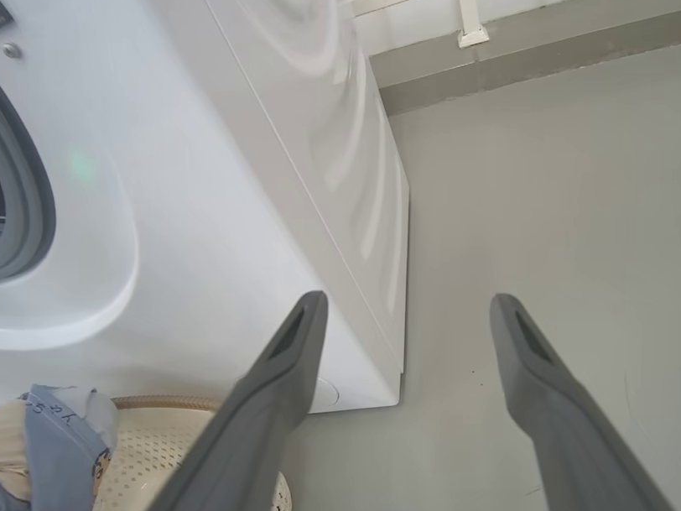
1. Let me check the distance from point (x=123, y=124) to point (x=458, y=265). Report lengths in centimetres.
45.2 cm
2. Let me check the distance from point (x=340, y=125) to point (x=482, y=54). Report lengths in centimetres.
63.8 cm
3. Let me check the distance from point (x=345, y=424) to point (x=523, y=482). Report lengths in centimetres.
19.7 cm
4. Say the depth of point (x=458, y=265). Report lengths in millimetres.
577 mm
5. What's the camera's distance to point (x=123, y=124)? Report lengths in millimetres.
237 mm
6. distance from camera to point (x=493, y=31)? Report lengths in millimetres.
928 mm
